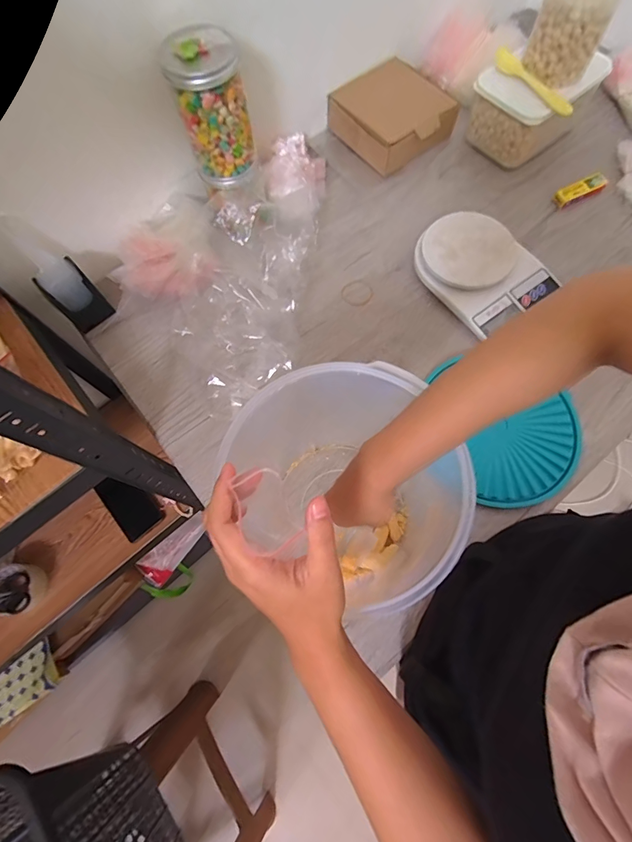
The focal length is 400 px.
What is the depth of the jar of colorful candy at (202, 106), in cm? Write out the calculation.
Edge pixels: (185, 26), (237, 182)
True size across the view ≈ 21.2 cm
Size in the image = √((237 − 185)² + (182 − 26)²) = 164 px
Distance from the camera = focal length × true size / size in the image = 400 × 21.2 / 164 = 51.7 cm
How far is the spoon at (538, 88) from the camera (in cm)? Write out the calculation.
Edge pixels: (495, 53), (569, 116)
True size across the view ≈ 14.5 cm
Size in the image = √((569 − 495)² + (116 − 53)²) = 97 px
Distance from the camera = focal length × true size / size in the image = 400 × 14.5 / 97 = 59.8 cm
